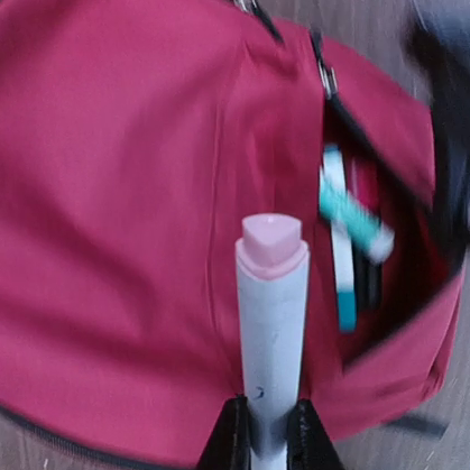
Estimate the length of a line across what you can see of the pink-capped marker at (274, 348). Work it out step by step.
Real size: about 1.2 cm
Opposite edges: (241, 348), (302, 348)
Size in the image = 302 - 241 = 61 px
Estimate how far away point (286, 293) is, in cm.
6.4
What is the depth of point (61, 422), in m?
0.146
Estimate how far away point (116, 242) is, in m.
0.184
